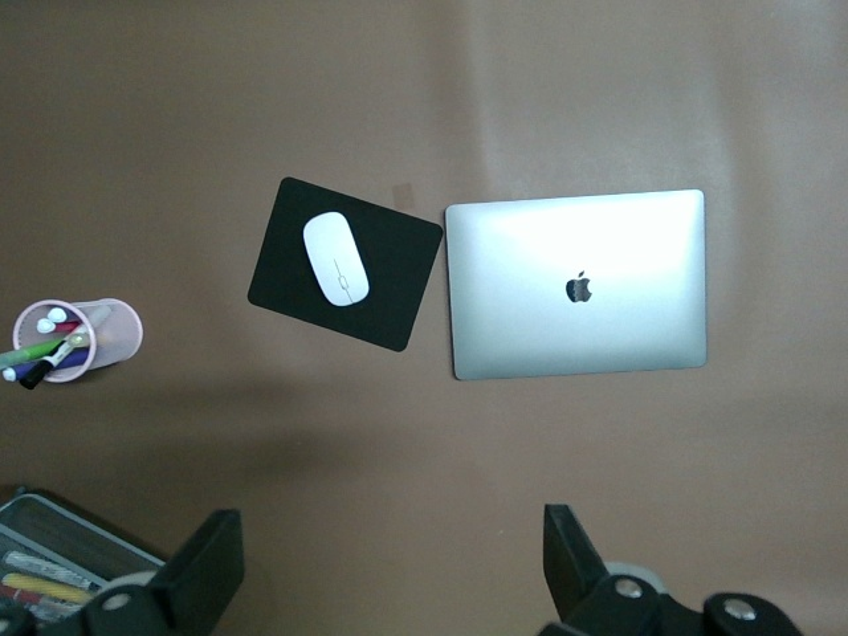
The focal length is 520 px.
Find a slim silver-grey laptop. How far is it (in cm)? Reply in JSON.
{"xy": [578, 284], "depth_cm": 61.1}
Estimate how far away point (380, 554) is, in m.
0.659
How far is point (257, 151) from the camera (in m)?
0.618
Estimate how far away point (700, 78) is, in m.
0.589
